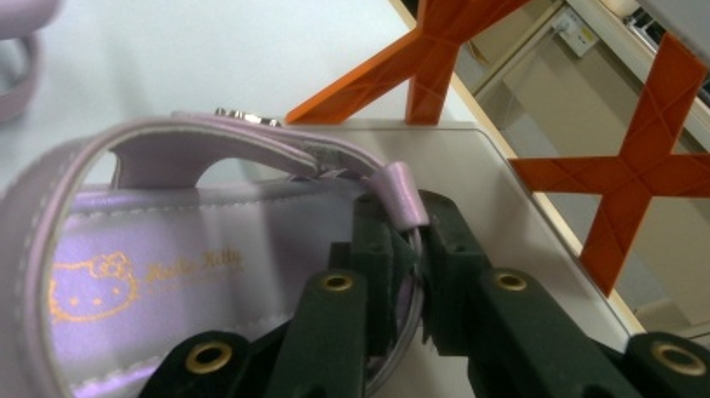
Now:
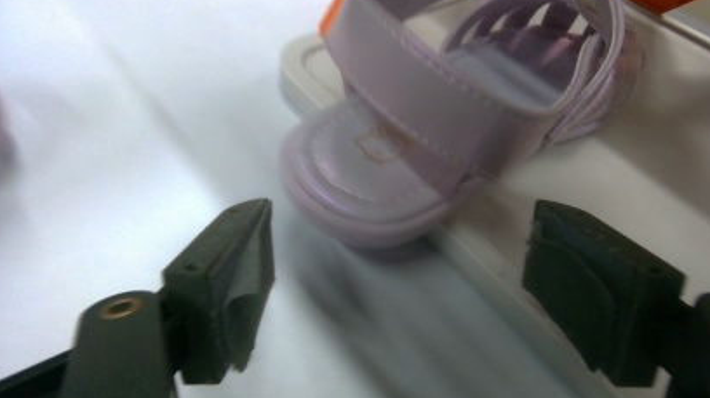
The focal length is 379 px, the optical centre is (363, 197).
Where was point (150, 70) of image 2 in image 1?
[145, 94]
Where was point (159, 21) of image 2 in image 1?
[167, 57]
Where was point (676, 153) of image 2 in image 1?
hidden
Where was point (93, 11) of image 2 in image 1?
[117, 28]
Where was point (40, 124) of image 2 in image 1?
[40, 105]
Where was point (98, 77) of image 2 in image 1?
[101, 84]
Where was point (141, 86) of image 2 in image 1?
[134, 104]
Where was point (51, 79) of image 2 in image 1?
[62, 71]
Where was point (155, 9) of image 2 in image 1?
[168, 45]
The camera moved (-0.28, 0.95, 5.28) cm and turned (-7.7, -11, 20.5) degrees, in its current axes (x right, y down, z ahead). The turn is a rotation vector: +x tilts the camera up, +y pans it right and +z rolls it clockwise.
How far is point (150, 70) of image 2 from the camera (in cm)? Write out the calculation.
In image 1: (145, 94)
Lens distortion: small
With the camera's turn undone = (145, 94) rotated by (7.7, 11, -20.5) degrees = (198, 117)
Disparity in x = 198 - 150 = 48 px
Pixels from centre = 198 - 363 = -165 px
Depth = (focal length * move right - pixels from centre * move ahead) / disparity = (379 * (-0.28) - (-165) * 5.28) / 48 = (-106.12 - (-871.2)) / 48 = 765.08 / 48 = 15.9 cm
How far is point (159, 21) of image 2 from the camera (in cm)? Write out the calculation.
In image 1: (167, 57)
Lens distortion: small
With the camera's turn undone = (167, 57) rotated by (7.7, 11, -20.5) degrees = (202, 76)
Disparity in y = 76 - 21 = 55 px
Pixels from centre = 76 - 197 = -121 px
Depth = (focal length * move down - pixels from centre * move ahead) / disparity = (379 * 0.95 - (-121) * 5.28) / 55 = (360.05 - (-638.88)) / 55 = 998.93 / 55 = 18.2 cm
